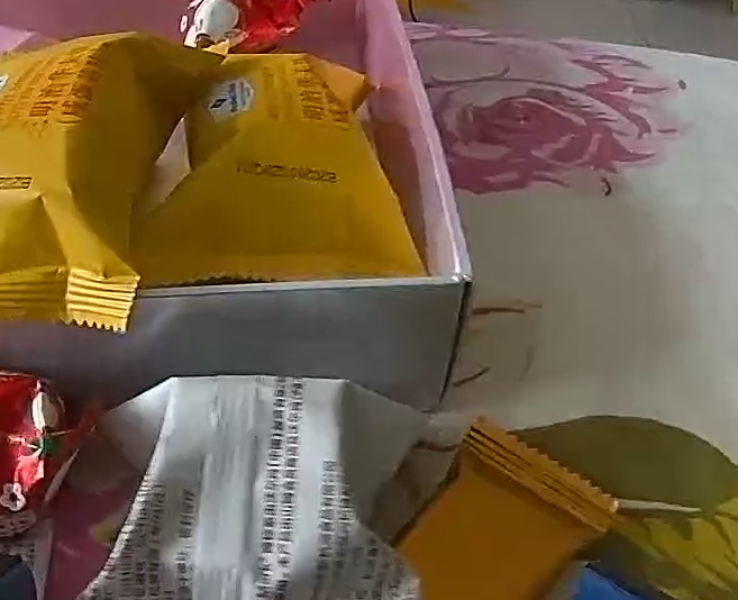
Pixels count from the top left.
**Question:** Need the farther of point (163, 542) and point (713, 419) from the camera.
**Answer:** Point (713, 419)

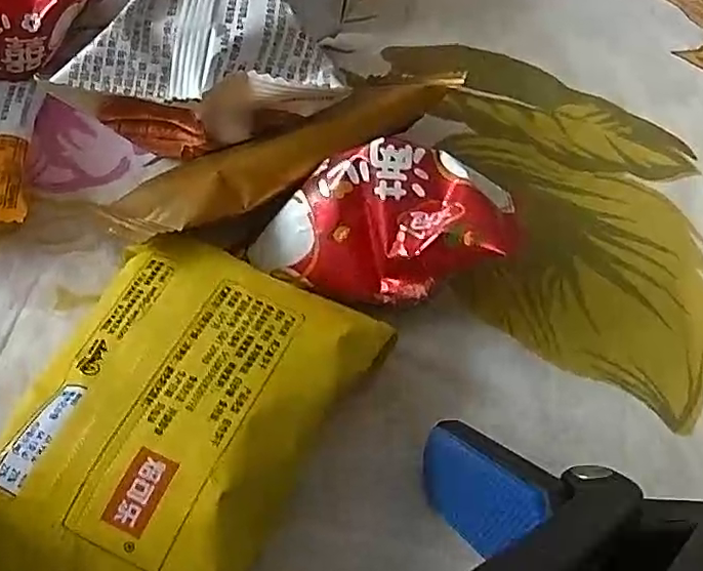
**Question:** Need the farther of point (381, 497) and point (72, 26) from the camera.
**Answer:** Point (72, 26)

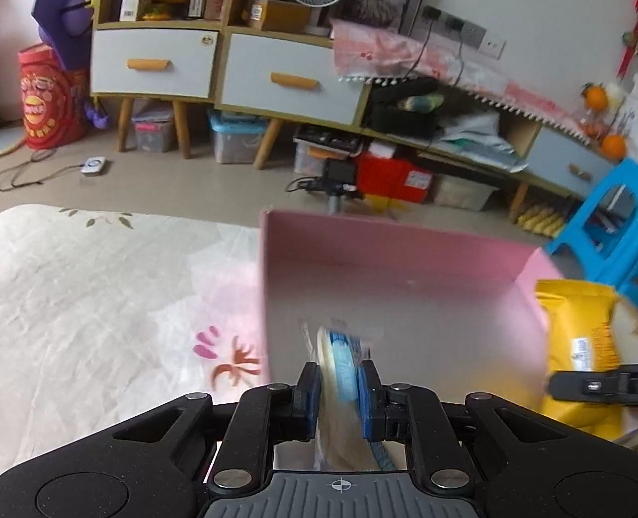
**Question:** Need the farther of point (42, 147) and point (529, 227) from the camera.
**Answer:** Point (529, 227)

